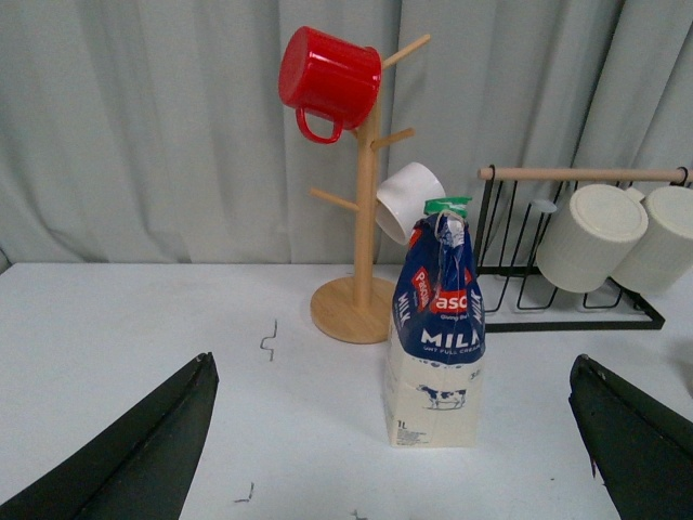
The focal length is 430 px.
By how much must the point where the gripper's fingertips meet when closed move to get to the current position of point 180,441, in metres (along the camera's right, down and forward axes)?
(-0.041, 0.012, -0.019)

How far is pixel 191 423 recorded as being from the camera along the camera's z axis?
8.6cm

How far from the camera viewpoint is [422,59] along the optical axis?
45.5cm

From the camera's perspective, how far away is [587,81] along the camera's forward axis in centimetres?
49.2

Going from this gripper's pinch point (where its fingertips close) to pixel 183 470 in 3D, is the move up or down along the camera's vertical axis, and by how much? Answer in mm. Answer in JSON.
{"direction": "down", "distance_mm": 19}

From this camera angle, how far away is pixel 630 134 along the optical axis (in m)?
0.512

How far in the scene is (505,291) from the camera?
57.4 cm

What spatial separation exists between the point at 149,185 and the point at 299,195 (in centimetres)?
19.1

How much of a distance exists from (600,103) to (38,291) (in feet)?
2.423

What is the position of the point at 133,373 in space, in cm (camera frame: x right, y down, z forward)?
(-22.1, 11.1, 44.7)

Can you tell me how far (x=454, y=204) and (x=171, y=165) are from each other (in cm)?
36.7

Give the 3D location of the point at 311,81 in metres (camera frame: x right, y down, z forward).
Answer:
(-0.028, -0.150, 0.349)

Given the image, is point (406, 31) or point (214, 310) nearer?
point (406, 31)

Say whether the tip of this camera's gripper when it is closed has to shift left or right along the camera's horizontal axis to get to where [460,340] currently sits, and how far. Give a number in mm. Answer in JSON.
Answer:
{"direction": "right", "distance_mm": 69}

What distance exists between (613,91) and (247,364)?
50.8 centimetres

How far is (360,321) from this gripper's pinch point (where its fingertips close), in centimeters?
40.3

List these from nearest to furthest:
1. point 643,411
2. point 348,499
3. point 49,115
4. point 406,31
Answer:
1. point 643,411
2. point 348,499
3. point 406,31
4. point 49,115

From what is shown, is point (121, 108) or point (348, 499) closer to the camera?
point (348, 499)

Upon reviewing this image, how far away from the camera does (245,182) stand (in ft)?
1.772

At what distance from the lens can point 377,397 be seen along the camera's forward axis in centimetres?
42.3

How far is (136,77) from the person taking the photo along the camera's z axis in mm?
474

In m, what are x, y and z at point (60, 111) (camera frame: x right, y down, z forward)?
(-0.321, -0.175, 0.480)

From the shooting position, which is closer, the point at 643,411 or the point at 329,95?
the point at 643,411

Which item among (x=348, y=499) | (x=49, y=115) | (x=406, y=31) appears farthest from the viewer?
(x=49, y=115)

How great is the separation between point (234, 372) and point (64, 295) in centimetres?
28.3

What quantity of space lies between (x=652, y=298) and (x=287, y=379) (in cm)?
49.7

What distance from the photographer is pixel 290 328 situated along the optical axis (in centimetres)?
51.0
